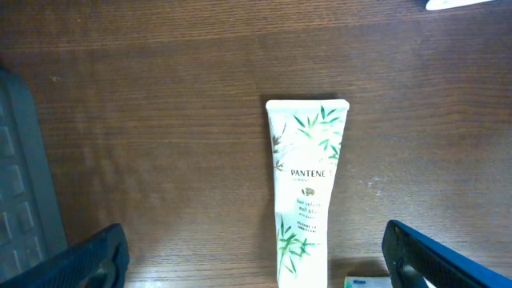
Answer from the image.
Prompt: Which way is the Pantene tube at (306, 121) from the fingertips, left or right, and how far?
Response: 46 millimetres to the right or so.

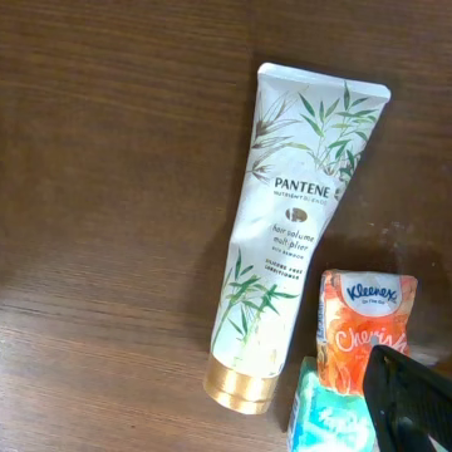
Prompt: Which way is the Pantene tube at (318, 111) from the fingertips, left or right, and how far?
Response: 87 millimetres to the right or so.

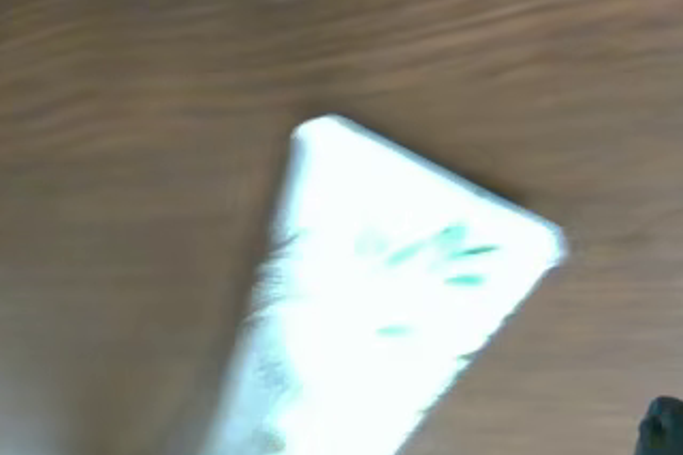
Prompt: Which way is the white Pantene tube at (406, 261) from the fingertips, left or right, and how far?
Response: 38 millimetres to the right or so.

